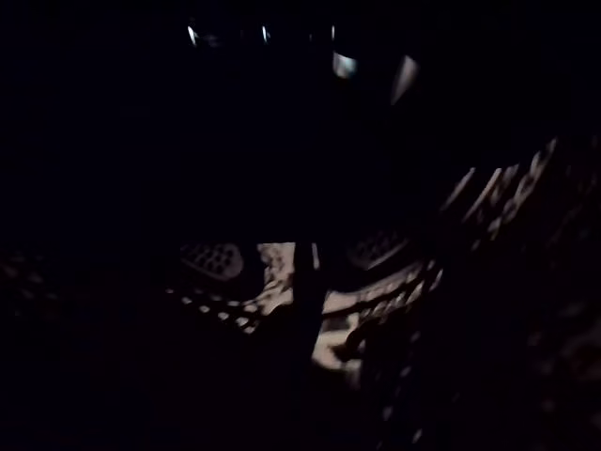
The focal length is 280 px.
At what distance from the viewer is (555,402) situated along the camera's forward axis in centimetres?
7.2

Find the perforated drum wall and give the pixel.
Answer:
(283, 273)

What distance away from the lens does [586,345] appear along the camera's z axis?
0.073 metres

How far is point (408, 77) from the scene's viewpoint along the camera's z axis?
19.3 centimetres
